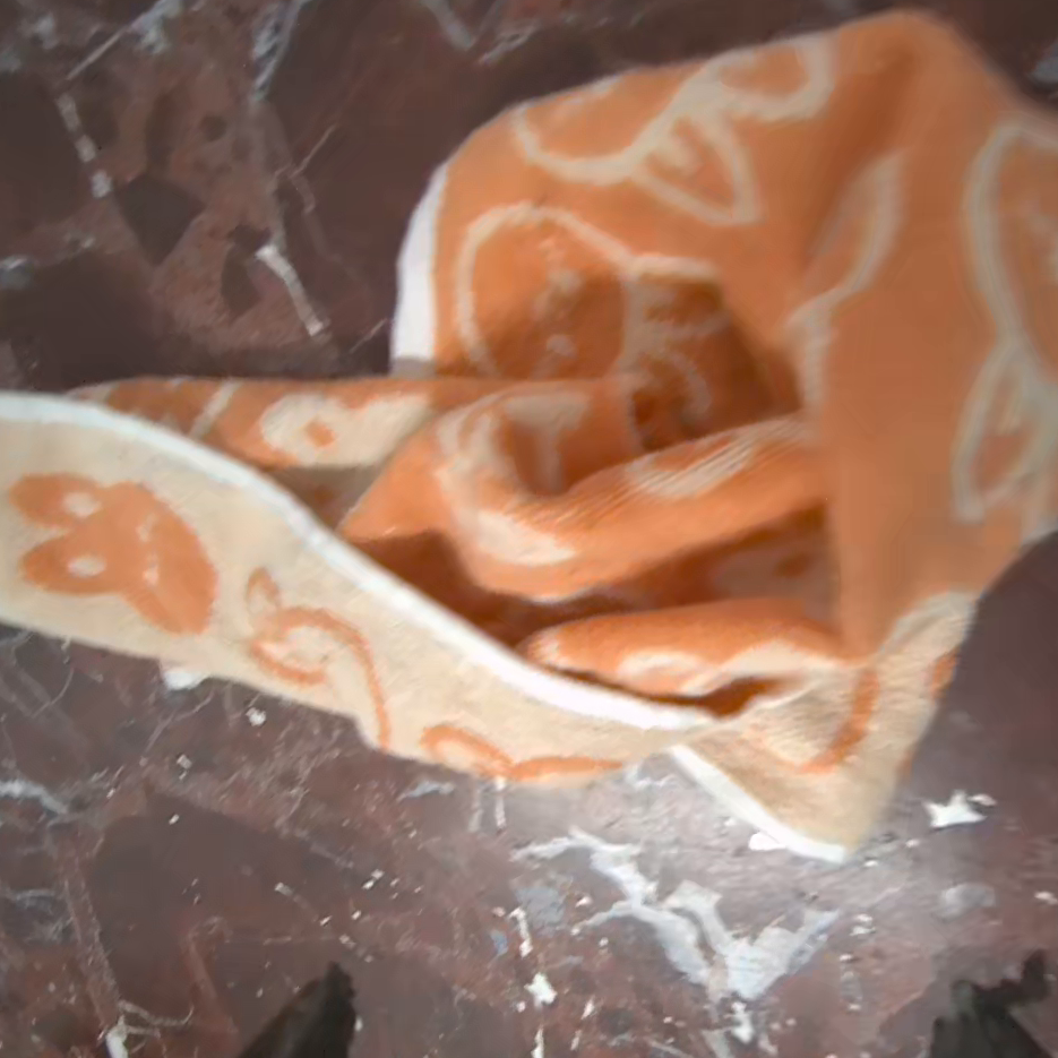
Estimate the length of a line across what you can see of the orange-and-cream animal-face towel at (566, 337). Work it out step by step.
Actual size ~ 15.2 cm
Edge pixels: (428, 761), (654, 69)
Size in pixels = sqrt((654 - 428)**2 + (761 - 69)**2) = 728 px
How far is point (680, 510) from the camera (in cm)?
14.5
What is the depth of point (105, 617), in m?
0.24
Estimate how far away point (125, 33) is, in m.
0.21
